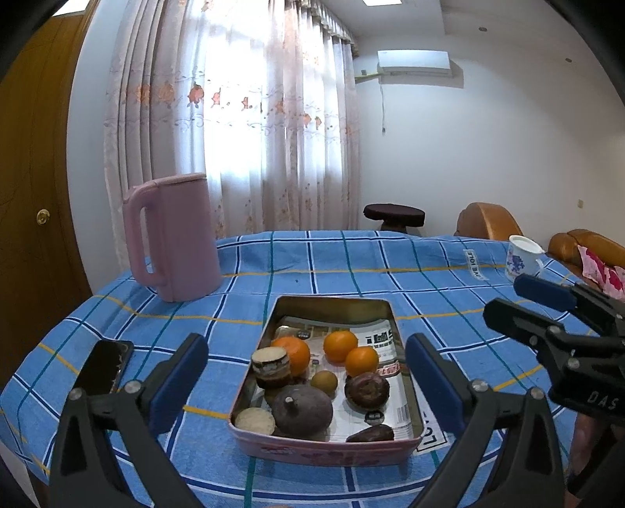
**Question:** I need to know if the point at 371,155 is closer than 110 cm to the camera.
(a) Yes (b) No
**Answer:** (b) No

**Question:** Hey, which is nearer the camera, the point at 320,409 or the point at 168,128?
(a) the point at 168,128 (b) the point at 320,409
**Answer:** (b) the point at 320,409

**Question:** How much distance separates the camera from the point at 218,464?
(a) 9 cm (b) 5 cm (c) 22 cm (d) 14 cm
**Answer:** (d) 14 cm

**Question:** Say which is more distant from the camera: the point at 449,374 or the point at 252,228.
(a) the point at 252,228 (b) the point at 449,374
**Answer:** (a) the point at 252,228

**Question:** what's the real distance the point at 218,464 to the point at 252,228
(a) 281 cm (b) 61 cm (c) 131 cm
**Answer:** (c) 131 cm

